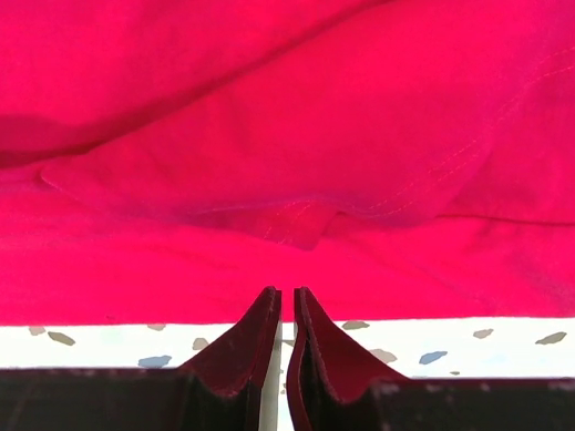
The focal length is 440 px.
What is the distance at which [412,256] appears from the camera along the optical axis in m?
0.184

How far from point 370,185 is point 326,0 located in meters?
0.055

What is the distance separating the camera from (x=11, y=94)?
14.4 cm

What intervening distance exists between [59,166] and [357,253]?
11.8 cm

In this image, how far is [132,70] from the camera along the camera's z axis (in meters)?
0.140

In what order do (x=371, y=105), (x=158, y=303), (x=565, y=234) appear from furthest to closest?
1. (x=158, y=303)
2. (x=565, y=234)
3. (x=371, y=105)

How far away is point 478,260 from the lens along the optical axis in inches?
7.25

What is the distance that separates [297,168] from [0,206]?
11.4 centimetres

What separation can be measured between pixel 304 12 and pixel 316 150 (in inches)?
1.57

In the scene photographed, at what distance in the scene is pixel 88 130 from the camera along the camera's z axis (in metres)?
0.151

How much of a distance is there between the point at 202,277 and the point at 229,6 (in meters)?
0.110

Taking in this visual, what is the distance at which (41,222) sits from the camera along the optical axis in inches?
6.60

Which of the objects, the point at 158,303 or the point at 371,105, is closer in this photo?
the point at 371,105

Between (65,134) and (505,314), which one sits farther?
(505,314)

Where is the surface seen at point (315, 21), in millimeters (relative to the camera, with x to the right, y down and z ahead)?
(8, -57, 131)

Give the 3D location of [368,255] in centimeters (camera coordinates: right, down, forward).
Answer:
(3.4, 1.7, 18.5)

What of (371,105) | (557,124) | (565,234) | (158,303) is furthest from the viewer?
(158,303)

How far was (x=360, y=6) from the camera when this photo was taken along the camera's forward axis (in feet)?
0.423

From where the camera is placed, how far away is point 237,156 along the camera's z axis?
13.5 centimetres

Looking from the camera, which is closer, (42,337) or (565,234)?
(565,234)

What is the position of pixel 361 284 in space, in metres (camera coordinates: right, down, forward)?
(0.033, 0.031, 0.194)

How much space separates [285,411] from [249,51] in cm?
10.5

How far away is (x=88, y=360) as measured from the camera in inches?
8.97
